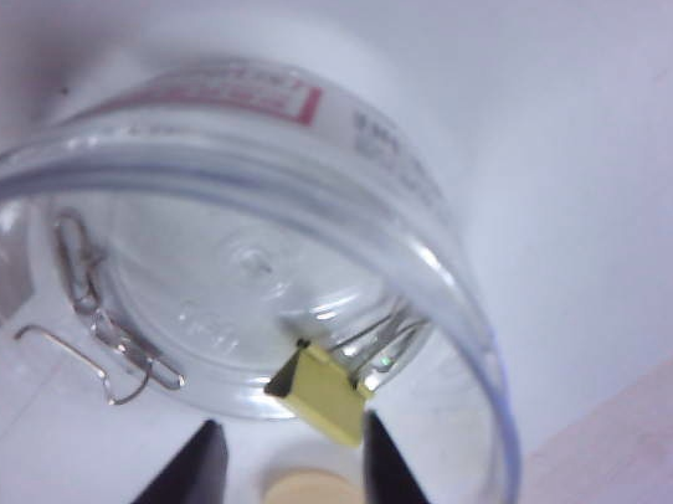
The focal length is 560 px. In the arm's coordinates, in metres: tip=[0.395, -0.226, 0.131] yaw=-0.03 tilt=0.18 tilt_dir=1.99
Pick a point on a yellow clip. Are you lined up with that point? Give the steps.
Yellow clip: pixel (320, 395)
Where the gripper would land: (328, 297)
Gap right in the picture: about 0.001 m
Gap up in the picture: about -0.021 m
Picture right, in the arm's axes = (cos(yaw), sin(yaw)) = (cos(-0.03), sin(-0.03)) = (1.000, -0.030)
Picture up, in the arm's axes = (-sin(yaw), cos(yaw)) = (0.030, 1.000)
Move = gap right * picture right + gap up * picture up = 0.001 * (1.000, -0.030) + (-0.021) * (0.030, 1.000) = (0.000, -0.021) m
Goal = tip + move = (0.395, -0.226) + (0.000, -0.021) = (0.395, -0.247) m
Length of the move = sqrt(0.000^2 + (-0.021)^2) = 0.021 m
Lined up (within 0.02 m)? 0.021 >= 0.02, so no
